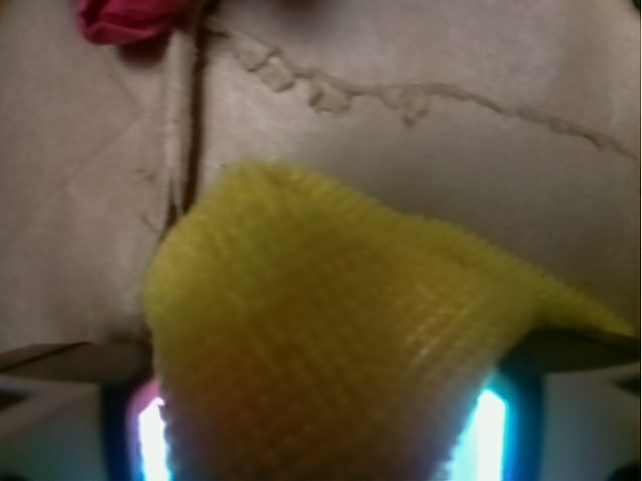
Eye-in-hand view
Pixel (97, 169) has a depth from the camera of 0.073 m.
